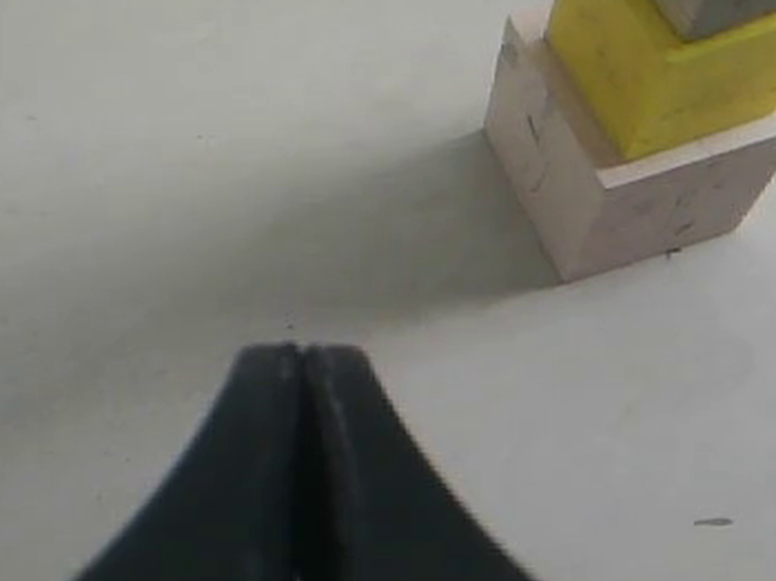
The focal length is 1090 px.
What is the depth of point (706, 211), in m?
0.42
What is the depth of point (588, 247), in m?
0.41
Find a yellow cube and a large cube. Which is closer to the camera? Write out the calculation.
Yellow cube: pixel (661, 92), depth: about 34.2 cm
Large cube: pixel (601, 209), depth: about 38.4 cm
Depths: 34.2 < 38.4
Answer: yellow cube
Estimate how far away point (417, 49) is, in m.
0.51
